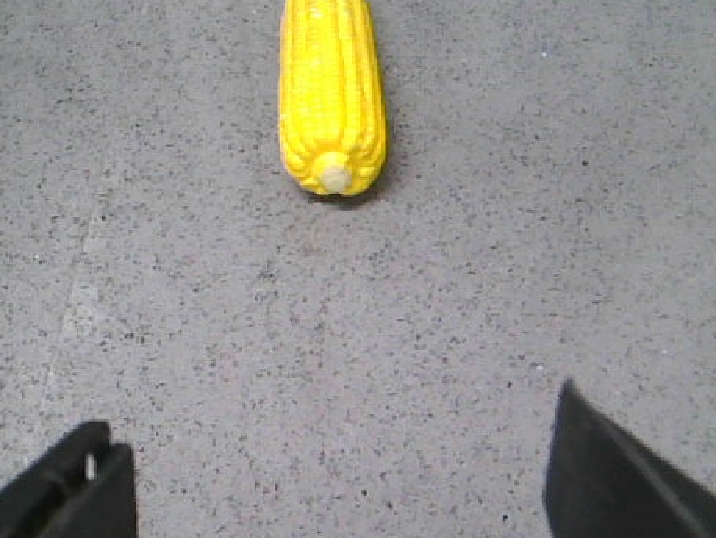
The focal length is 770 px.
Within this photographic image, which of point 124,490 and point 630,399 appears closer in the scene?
point 124,490

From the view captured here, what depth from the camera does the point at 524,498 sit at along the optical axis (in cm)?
29.1

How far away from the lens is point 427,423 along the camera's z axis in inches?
12.03

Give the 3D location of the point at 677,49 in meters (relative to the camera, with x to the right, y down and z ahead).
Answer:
(0.178, -0.123, 0.441)

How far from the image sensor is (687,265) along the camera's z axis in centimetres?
35.5

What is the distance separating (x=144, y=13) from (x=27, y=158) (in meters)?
0.122

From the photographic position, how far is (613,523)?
0.094 metres

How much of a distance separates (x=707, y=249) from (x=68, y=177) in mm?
301

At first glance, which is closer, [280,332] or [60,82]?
[280,332]

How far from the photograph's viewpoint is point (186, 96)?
0.403 metres

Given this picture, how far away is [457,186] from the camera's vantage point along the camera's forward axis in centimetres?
37.6

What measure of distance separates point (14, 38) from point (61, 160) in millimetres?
101

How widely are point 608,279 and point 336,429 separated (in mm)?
141

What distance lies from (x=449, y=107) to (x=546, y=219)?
0.084m

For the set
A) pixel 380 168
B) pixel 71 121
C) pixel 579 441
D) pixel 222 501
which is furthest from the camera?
pixel 71 121

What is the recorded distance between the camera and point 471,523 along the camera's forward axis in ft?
0.933

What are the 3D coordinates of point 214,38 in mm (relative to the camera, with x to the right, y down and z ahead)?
(-81, -130, 431)

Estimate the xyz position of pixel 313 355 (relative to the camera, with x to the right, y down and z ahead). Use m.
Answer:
(-0.019, 0.036, 0.319)

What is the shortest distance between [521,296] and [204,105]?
19.0cm

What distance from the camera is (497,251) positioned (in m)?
0.355

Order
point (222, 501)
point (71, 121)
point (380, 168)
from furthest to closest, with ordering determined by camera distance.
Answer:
point (71, 121), point (380, 168), point (222, 501)

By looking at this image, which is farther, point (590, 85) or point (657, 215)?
point (590, 85)

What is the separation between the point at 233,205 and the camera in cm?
36.3
